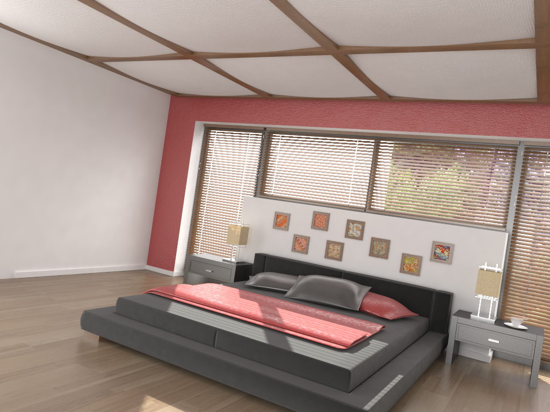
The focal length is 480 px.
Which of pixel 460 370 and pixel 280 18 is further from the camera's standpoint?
pixel 460 370

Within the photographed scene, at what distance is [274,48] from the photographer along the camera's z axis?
3731 millimetres

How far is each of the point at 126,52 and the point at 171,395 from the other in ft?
10.2

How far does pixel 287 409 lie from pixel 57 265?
3.71m

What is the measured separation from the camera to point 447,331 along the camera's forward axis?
443cm

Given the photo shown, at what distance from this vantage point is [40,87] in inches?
195

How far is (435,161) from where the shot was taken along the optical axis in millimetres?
5032

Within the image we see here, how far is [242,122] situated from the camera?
5.99m

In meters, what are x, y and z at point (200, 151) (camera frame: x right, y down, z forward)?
(-1.03, -0.75, 6.52)

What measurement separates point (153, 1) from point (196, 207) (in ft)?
12.1

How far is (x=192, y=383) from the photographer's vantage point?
2910 millimetres

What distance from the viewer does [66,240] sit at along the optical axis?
17.9ft

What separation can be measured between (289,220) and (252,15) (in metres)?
2.77

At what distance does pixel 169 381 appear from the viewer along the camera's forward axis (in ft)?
9.49

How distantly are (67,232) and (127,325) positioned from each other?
2625 millimetres

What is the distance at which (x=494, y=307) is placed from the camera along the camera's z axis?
14.3 ft

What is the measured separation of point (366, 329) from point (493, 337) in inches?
48.7

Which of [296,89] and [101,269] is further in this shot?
[101,269]

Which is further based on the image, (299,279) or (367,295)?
(299,279)

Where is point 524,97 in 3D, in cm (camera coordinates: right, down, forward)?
(217, -94, 413)

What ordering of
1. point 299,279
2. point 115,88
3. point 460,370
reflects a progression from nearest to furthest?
point 460,370 < point 299,279 < point 115,88

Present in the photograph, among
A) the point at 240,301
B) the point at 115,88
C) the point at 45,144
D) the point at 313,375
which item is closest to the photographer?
the point at 313,375

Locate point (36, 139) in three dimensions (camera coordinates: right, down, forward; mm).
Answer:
(-2493, -694, 4985)
